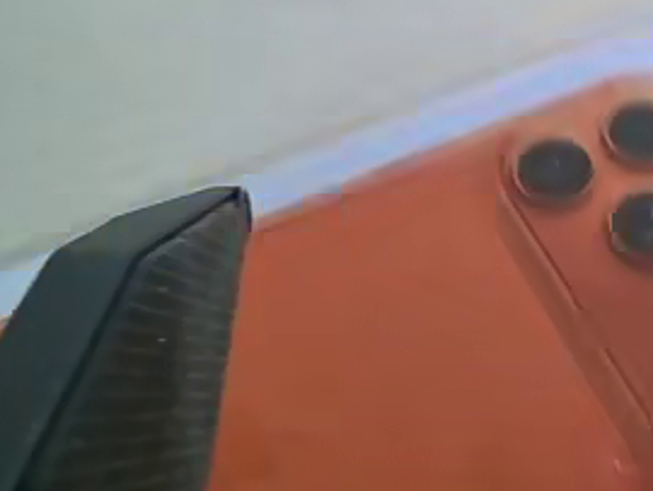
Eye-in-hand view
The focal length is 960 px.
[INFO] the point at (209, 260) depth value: 3.6 inches.
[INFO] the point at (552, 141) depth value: 7.4 inches.
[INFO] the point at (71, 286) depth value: 3.0 inches.
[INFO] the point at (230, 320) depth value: 3.8 inches.
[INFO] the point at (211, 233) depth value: 3.6 inches.
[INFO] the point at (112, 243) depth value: 3.3 inches.
